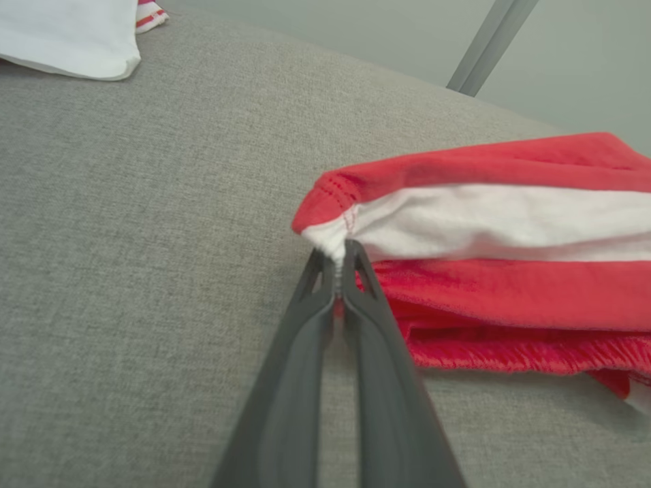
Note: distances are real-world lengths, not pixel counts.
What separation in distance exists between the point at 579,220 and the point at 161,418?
157 millimetres

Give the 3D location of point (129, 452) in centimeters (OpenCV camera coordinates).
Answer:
(-5.6, 6.0, 9.5)

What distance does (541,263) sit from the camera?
12.3cm

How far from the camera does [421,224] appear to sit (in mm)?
111

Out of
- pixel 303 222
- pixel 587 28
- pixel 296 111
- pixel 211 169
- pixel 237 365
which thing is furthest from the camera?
pixel 587 28

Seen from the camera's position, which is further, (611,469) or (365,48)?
(365,48)

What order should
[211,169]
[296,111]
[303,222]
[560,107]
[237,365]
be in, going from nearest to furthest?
1. [303,222]
2. [237,365]
3. [211,169]
4. [296,111]
5. [560,107]

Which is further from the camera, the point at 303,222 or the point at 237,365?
the point at 237,365

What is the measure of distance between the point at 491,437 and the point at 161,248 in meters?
0.145

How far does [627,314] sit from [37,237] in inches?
8.56

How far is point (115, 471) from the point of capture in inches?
3.64

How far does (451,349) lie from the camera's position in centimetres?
12.9

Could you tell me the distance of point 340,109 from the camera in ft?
0.755

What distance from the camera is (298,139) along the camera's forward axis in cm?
19.5

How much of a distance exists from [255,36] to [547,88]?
643mm

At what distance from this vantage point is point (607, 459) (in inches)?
5.25

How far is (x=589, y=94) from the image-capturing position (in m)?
0.652

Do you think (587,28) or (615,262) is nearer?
(615,262)

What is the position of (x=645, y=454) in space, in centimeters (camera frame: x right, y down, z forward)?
(14.0, 9.3, 14.0)

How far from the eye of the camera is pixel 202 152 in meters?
0.166

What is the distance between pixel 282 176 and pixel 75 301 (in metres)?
0.103

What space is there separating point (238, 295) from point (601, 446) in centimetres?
16.3

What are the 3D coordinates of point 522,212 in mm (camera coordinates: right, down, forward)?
(70, -12, 117)
